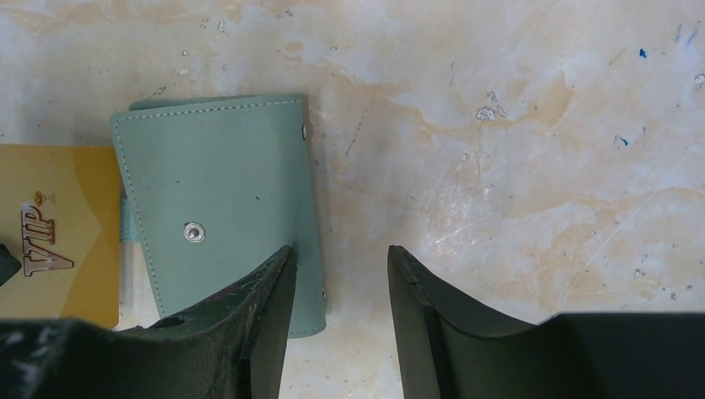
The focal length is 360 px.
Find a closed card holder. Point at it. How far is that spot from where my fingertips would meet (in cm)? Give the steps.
Where the fingertips would meet: at (343, 251), depth ~ 14.9 cm
Closed card holder: at (220, 191), depth ~ 14.6 cm
Ahead = object depth - fingertip depth = 14.6 - 14.9 = -0.3 cm
Right of the fingertips ~ -5.0 cm
Down from the fingertips ~ -2.5 cm
Straight-line distance = sqrt(ahead**2 + right**2 + down**2) = sqrt((-0.3)**2 + (-5.0)**2 + (-2.5)**2) = 5.6 cm
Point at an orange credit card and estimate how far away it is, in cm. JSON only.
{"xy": [58, 225], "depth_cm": 13.9}
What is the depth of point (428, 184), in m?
0.156
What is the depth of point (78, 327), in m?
0.033
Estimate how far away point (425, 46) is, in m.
0.144
